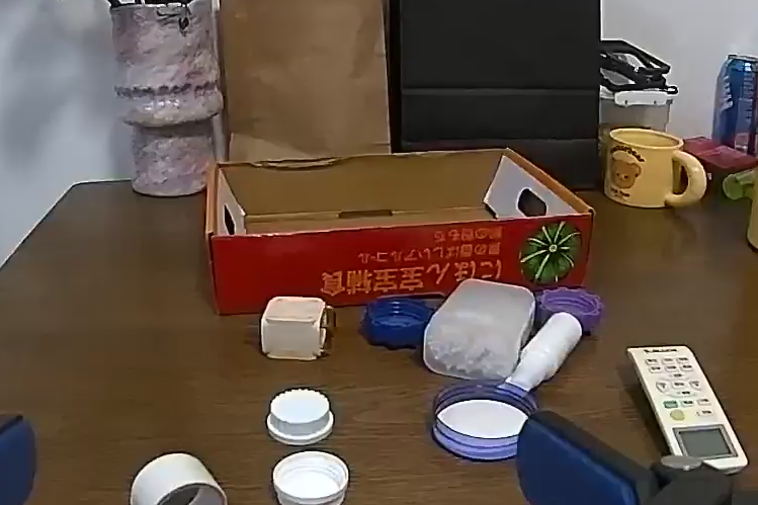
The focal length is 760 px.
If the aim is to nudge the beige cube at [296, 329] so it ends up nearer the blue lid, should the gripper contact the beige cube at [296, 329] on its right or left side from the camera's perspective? left
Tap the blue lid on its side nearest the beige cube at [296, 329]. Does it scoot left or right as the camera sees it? right
